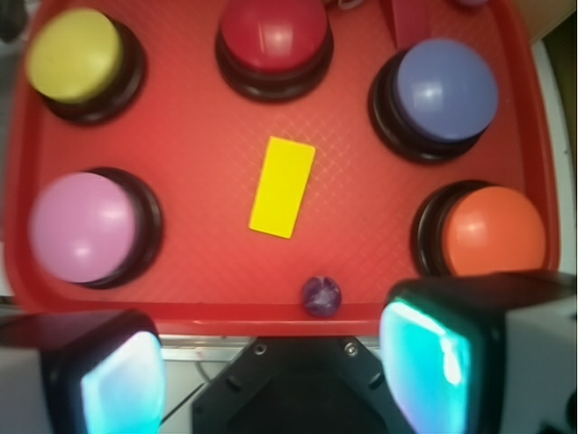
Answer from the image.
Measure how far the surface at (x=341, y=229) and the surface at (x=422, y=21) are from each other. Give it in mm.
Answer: Approximately 170 mm.
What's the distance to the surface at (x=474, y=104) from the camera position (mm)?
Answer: It's roughly 182 mm from the lens.
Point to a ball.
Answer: (x=322, y=295)
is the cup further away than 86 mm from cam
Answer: I can't spot any cup.
